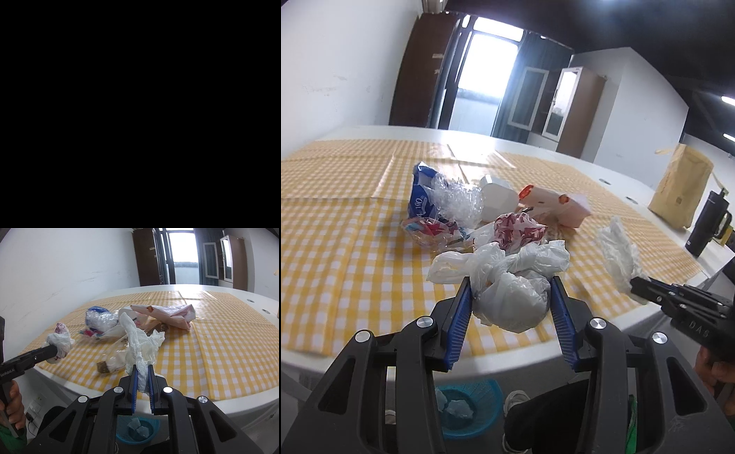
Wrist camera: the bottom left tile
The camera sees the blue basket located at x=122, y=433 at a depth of fifty-nine centimetres.
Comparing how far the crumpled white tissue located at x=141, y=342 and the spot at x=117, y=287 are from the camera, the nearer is the crumpled white tissue located at x=141, y=342.
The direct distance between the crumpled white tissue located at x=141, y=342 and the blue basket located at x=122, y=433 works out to eighty centimetres.
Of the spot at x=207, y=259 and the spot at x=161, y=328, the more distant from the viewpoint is the spot at x=207, y=259.
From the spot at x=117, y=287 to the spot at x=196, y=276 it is two hundred seventy-two centimetres.
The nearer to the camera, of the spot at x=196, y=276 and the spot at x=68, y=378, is the spot at x=68, y=378.
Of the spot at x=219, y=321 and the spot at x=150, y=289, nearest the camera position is the spot at x=219, y=321.
